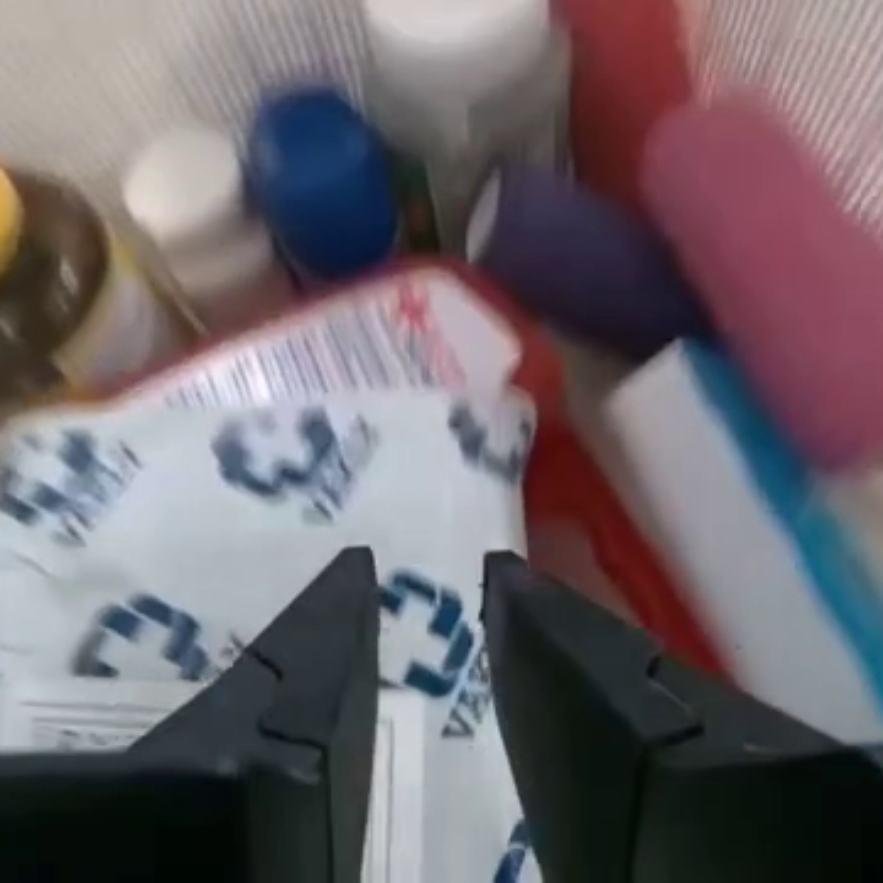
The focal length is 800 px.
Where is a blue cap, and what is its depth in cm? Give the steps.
Position in the image: (320, 182)
Edges: (255, 202), (389, 164)
Span in pixels = sqrt((389 - 255)^2 + (202 - 164)^2) = 139 px
True span ≈ 4.2 cm
Depth = focal length * true span / span in pixels = 800 * 4.2 / 139 = 24.2 cm
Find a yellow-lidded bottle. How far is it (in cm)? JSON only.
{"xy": [20, 315], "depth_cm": 21.2}
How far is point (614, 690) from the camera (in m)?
0.07
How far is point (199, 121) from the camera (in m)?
0.26
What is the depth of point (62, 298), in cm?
21.7
